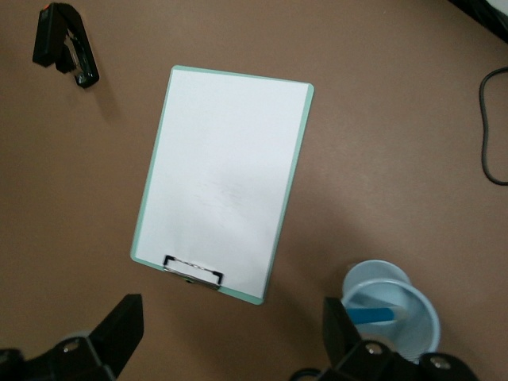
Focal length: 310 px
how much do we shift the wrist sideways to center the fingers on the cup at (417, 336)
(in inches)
7 in to the right.
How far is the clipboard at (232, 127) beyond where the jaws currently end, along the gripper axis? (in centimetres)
29 cm.
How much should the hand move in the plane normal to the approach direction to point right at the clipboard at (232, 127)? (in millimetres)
20 mm to the left; 119 mm up.
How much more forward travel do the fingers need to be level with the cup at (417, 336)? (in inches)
5 in.
